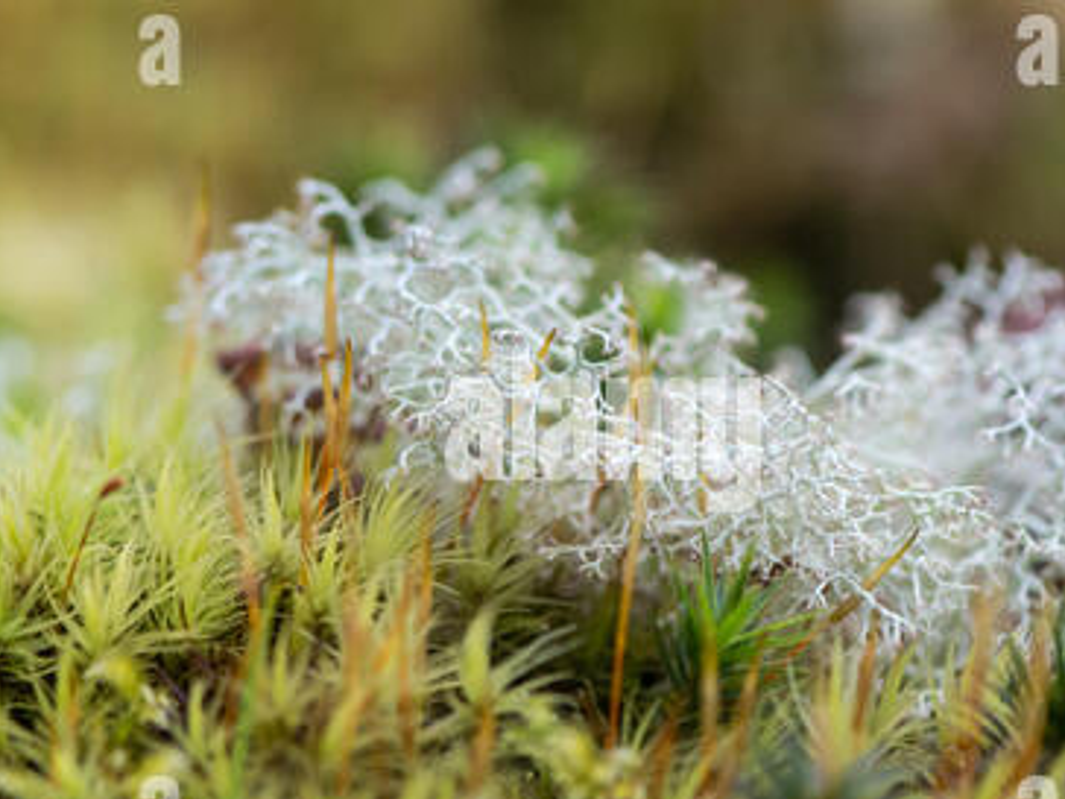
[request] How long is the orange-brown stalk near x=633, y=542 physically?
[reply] It measures roughly 1.1 inches.
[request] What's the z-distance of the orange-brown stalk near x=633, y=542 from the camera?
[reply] That's 4.2 inches.
